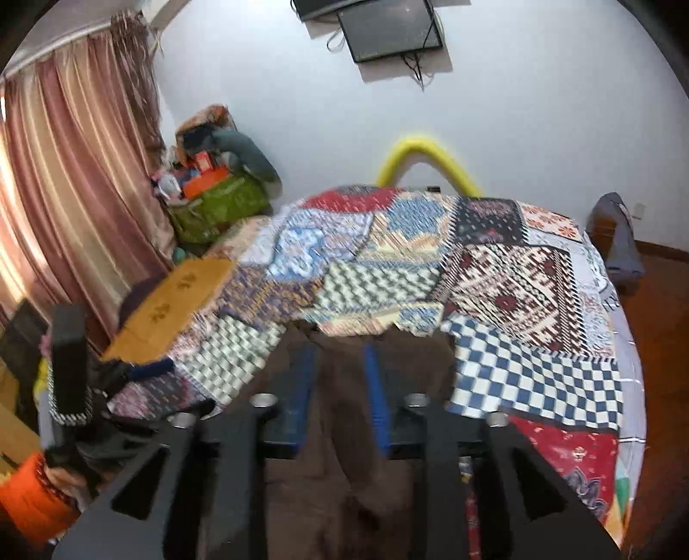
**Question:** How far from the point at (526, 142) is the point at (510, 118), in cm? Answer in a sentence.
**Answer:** The 3D distance between the point at (510, 118) and the point at (526, 142) comes to 12.9 cm.

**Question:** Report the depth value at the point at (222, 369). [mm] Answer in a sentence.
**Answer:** The distance between the lens and the point at (222, 369) is 365 mm.

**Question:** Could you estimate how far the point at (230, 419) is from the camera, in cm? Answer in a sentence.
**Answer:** The point at (230, 419) has a depth from the camera of 6.9 cm.

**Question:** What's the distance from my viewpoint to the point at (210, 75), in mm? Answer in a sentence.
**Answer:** The distance between the lens and the point at (210, 75) is 1145 mm.

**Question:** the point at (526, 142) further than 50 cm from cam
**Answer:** Yes.

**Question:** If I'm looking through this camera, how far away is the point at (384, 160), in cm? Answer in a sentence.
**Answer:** The estimated depth of the point at (384, 160) from the camera is 121.4 cm.

